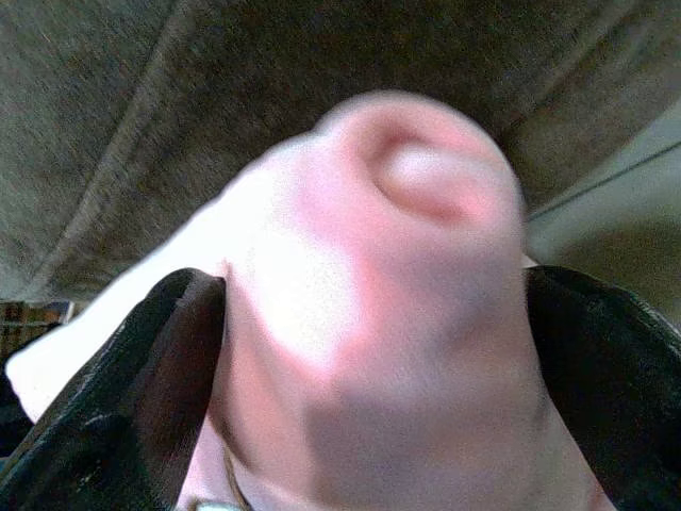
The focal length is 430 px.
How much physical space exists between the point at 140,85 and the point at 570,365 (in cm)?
11.9

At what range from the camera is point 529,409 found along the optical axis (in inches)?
3.27

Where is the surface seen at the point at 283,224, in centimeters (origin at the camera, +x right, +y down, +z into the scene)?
(-1.1, -0.5, 8.2)

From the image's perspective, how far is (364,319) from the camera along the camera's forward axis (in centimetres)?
7.1

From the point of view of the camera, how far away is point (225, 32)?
0.104 m

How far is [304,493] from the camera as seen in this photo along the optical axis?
0.262ft

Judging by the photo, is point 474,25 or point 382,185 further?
point 474,25

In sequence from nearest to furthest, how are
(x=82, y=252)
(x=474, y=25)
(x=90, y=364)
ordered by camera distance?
(x=90, y=364) < (x=474, y=25) < (x=82, y=252)

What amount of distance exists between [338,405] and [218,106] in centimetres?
8.8

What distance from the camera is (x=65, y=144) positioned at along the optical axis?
0.126m

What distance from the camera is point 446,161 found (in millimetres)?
80

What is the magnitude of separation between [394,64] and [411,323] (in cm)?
8.4

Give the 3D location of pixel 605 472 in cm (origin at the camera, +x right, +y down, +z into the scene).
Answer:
(4.4, 3.6, 7.2)

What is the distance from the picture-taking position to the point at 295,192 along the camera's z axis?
0.083m

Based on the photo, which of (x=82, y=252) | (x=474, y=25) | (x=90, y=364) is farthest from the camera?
(x=82, y=252)

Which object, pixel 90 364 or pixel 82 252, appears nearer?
pixel 90 364

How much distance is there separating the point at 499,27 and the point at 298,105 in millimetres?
62

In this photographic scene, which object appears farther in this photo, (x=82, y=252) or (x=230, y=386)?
(x=82, y=252)

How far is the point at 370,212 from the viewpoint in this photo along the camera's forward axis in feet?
0.240

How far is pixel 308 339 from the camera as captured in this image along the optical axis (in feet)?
0.245

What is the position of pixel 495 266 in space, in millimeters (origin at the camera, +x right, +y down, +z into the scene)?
(27, 2, 75)

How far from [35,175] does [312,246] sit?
0.109 m

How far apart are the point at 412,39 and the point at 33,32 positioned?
0.093 meters
